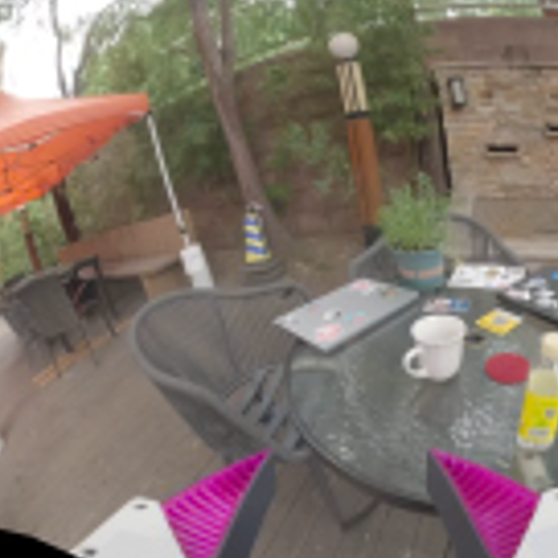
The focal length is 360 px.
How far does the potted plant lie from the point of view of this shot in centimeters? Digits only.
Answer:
89
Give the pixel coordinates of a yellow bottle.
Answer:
(547, 391)
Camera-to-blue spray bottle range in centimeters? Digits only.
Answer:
not in this picture
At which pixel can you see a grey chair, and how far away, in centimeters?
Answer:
(211, 367), 126 centimetres
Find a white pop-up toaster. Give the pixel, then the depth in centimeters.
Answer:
not in view
